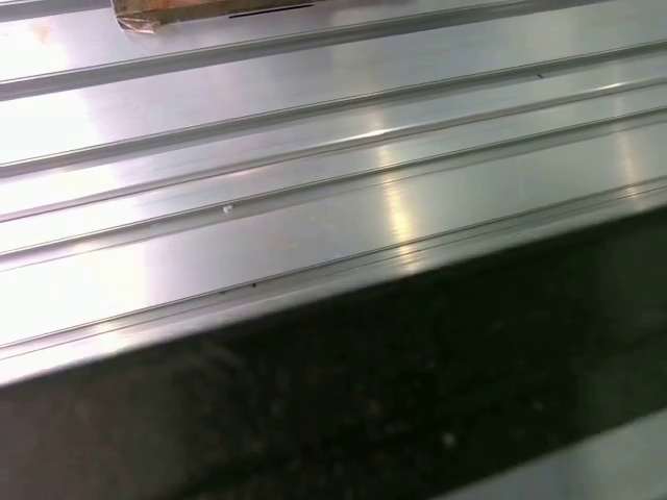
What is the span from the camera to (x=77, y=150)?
0.632 feet

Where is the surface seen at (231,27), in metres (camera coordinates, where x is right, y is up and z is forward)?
(-0.051, 0.117, 0.210)

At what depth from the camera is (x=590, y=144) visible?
0.766 ft

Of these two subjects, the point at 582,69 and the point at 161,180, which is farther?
the point at 582,69

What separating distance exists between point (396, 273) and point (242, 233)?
77 millimetres

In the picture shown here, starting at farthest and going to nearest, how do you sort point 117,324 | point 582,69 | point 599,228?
point 582,69
point 599,228
point 117,324

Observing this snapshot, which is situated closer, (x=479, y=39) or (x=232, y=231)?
(x=232, y=231)

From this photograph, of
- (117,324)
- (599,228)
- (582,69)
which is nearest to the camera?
(117,324)

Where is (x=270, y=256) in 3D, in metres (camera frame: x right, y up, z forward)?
(-0.030, -0.001, 0.201)

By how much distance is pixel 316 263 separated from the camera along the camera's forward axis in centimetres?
20.4

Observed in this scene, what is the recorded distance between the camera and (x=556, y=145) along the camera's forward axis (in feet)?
0.756

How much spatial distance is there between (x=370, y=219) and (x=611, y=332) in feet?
0.433

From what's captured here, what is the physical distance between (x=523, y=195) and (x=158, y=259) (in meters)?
0.191

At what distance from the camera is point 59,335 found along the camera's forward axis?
0.600 ft

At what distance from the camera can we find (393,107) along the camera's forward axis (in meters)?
0.219

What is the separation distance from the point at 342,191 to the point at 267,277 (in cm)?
5.8

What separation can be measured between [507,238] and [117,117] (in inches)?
8.03

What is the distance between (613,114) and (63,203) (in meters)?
0.299

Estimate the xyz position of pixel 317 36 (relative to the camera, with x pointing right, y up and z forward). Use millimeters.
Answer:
(-8, 116, 217)

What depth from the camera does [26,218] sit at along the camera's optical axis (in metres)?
0.187

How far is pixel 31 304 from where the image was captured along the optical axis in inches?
7.23

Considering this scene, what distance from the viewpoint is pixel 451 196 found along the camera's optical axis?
218mm

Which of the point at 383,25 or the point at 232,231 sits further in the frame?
the point at 383,25
